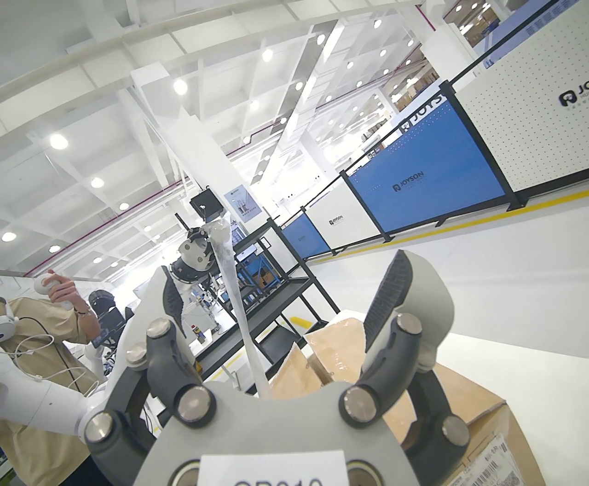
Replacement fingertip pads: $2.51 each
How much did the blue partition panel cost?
I can't tell what the panel cost from a photo.
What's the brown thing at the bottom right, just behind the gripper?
An open cardboard box
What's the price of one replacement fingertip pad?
$2.51
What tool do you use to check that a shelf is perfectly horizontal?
A spirit level
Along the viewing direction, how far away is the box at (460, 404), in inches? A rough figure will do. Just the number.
8
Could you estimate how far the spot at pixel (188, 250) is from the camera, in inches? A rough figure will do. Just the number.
19
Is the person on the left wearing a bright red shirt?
No, their top is tan.
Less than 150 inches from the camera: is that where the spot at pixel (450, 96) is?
Yes.
